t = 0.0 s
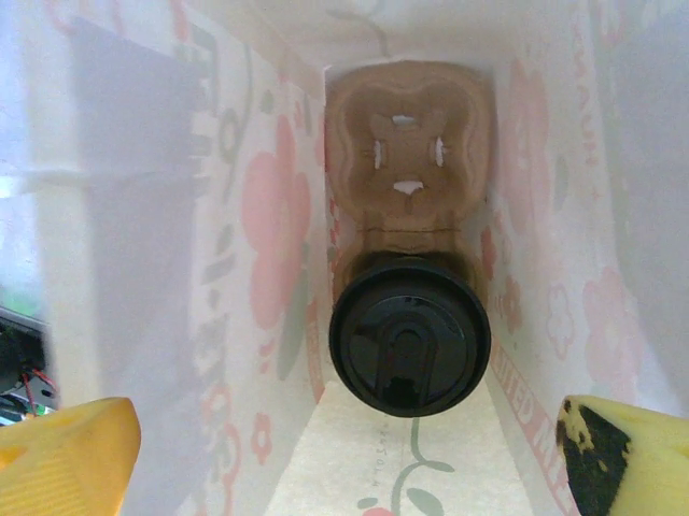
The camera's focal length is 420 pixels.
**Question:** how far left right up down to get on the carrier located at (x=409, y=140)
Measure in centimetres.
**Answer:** Right by 4.8cm / up by 1.5cm

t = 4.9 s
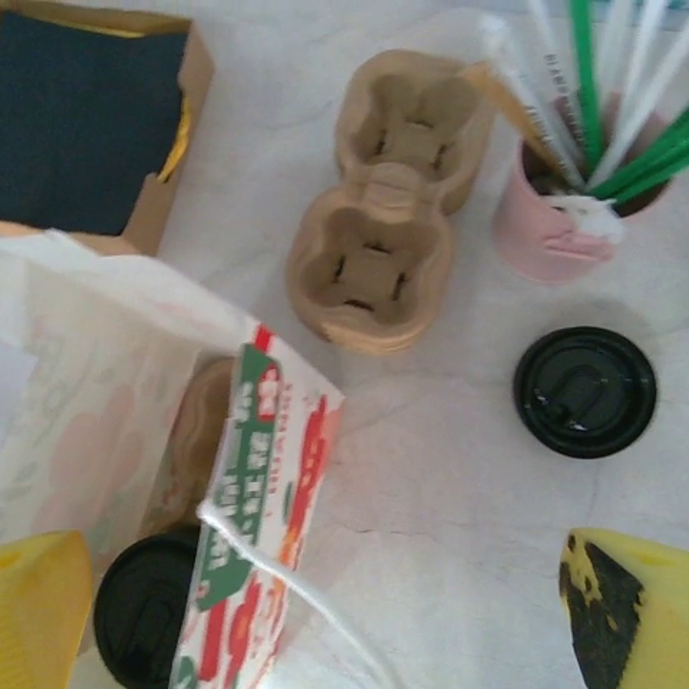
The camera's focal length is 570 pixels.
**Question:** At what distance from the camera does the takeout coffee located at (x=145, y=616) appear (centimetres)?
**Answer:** 31.0cm

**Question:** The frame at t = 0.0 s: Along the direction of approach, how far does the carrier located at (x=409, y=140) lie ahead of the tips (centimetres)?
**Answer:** 24.2cm

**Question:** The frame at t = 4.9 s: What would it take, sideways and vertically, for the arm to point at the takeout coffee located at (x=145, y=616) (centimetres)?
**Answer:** Left by 9.6cm / down by 19.9cm

